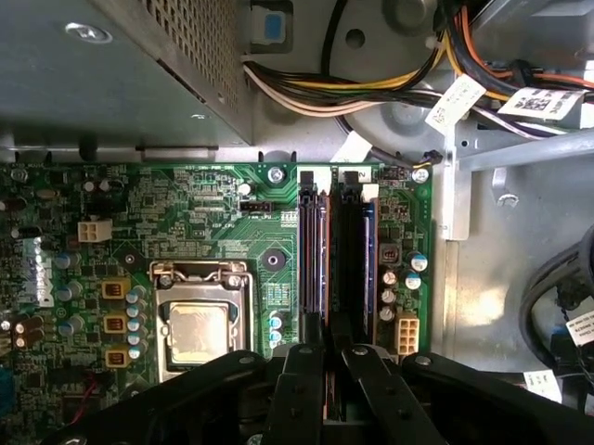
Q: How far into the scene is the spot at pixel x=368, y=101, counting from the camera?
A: about 0.185 metres
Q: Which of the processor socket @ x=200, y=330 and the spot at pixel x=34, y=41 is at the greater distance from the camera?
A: the processor socket @ x=200, y=330
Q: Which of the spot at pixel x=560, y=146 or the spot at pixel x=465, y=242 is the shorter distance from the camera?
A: the spot at pixel x=560, y=146
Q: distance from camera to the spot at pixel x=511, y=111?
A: about 0.083 metres
